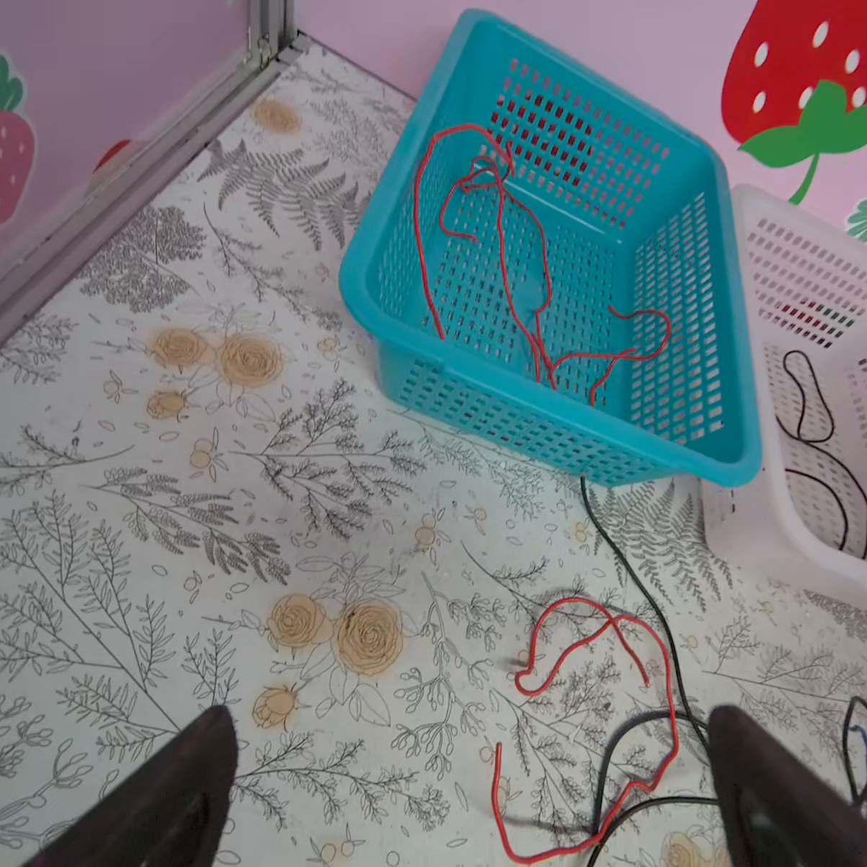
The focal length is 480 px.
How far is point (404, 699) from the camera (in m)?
0.27
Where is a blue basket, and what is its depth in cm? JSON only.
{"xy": [623, 185], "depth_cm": 48.0}
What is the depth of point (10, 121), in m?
0.30
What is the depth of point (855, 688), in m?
0.39
